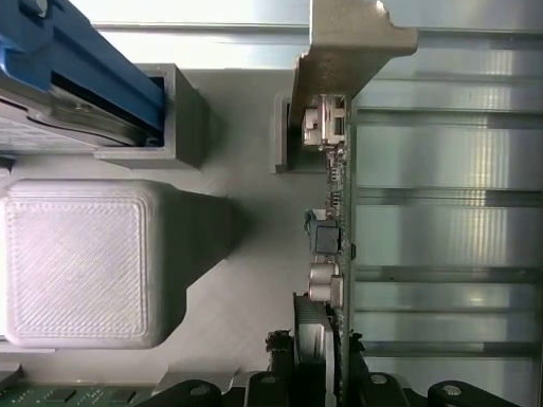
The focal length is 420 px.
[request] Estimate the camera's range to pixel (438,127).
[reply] 0.206 meters
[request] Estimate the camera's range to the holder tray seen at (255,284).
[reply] 0.207 meters
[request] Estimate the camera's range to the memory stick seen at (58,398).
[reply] 0.193 meters
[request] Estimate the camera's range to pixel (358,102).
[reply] 0.209 meters
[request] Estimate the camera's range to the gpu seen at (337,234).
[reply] 0.132 meters
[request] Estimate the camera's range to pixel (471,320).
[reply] 0.205 meters
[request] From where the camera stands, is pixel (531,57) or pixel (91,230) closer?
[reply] pixel (91,230)
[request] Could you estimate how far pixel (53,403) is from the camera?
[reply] 0.189 meters
